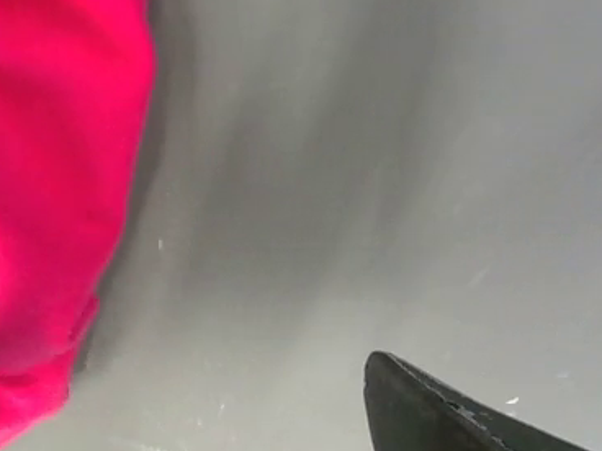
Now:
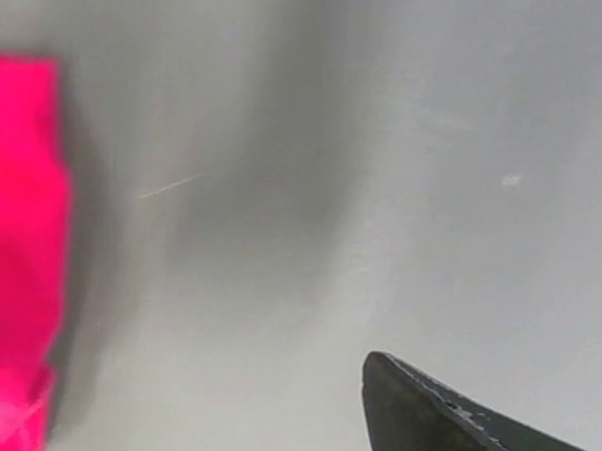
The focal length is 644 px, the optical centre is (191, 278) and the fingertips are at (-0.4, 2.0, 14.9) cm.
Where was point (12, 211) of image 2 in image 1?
[80, 82]
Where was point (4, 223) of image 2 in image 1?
[68, 96]
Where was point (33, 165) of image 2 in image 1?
[114, 24]
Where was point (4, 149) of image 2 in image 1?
out of view
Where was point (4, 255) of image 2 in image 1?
[64, 140]
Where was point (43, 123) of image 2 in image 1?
out of view
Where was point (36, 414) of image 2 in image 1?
[67, 354]
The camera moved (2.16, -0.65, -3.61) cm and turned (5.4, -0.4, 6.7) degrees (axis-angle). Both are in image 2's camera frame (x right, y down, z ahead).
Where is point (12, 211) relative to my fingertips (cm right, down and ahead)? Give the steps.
Same point in image 1: (80, 82)
Lens distortion: small
Without the rotation = (80, 82) rotated by (-5.4, 0.4, -6.7) degrees = (69, 160)
Disparity in x = 69 - 12 = 57 px
Pixels from centre = 69 - 191 = -122 px
Depth = (focal length × move right - pixels from centre × move ahead) / disparity = (644 × 2.16 - (-122) × (-3.61)) / 57 = (1391.04 - 440.42) / 57 = 950.62 / 57 = 16.7 cm
Right of the camera = (x - centre x) × depth / focal length = (12 - 191) × 16.7 / 644 = -4.6 cm
Down from the camera = (y - centre y) × depth / focal length = (211 - 278) × 16.7 / 644 = -1.7 cm
Offset = (right, down, depth) - fingertips = (-4.6, -1.7, 16.7) - (-0.4, 2.0, 14.9) = (-4.2, -3.7, 1.8) cm
Between the fingers? no
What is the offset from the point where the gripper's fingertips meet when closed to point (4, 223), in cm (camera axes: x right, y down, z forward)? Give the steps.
Same point in image 1: (68, 96)
Lens distortion: small
Without the rotation = (68, 96) rotated by (-5.4, 0.4, -6.7) degrees = (59, 175)
Disparity in x = 59 - 4 = 55 px
Pixels from centre = 59 - 191 = -132 px
Depth = (focal length × move right - pixels from centre × move ahead) / disparity = (644 × 2.16 - (-132) × (-3.61)) / 55 = (1391.04 - 476.52) / 55 = 914.52 / 55 = 16.6 cm
Right of the camera = (x - centre x) × depth / focal length = (4 - 191) × 16.6 / 644 = -4.8 cm
Down from the camera = (y - centre y) × depth / focal length = (223 - 278) × 16.6 / 644 = -1.4 cm
Offset = (right, down, depth) - fingertips = (-4.8, -1.4, 16.6) - (-0.4, 2.0, 14.9) = (-4.4, -3.4, 1.7) cm
Between the fingers? no
